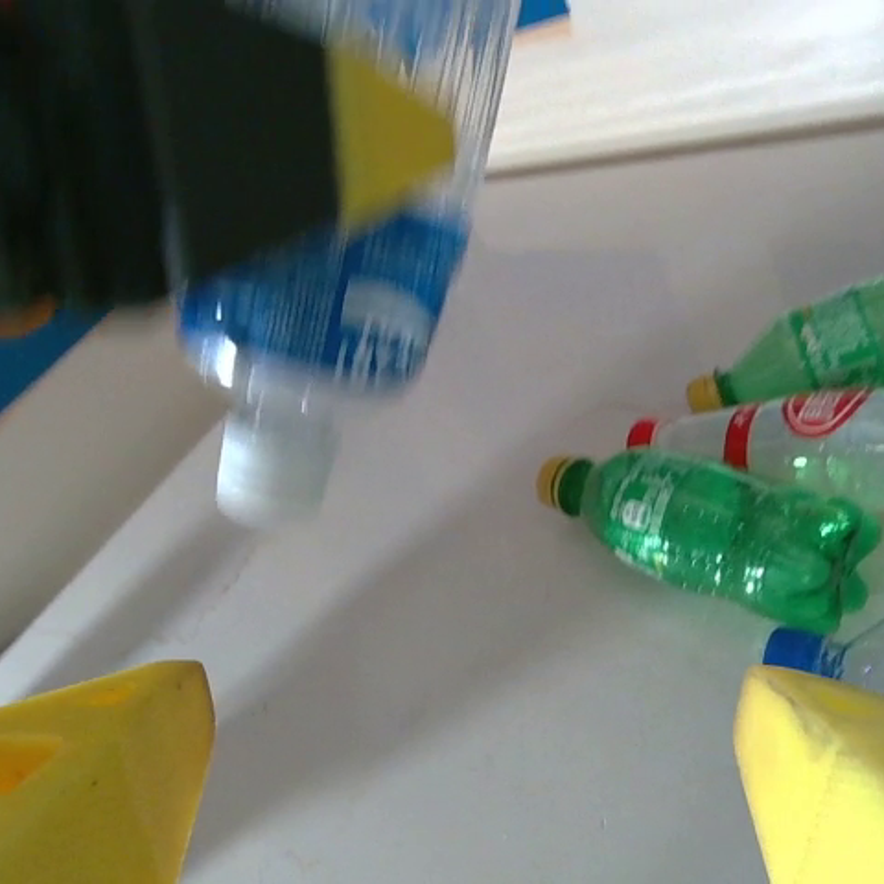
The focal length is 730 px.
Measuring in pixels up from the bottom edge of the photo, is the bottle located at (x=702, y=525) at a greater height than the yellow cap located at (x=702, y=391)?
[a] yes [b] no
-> [b] no
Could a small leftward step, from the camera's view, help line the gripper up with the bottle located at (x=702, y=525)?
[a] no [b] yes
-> [a] no
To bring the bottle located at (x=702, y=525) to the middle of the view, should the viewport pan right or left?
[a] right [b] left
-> [a] right
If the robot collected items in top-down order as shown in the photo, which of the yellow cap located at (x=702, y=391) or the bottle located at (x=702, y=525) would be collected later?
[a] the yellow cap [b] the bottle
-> [b] the bottle
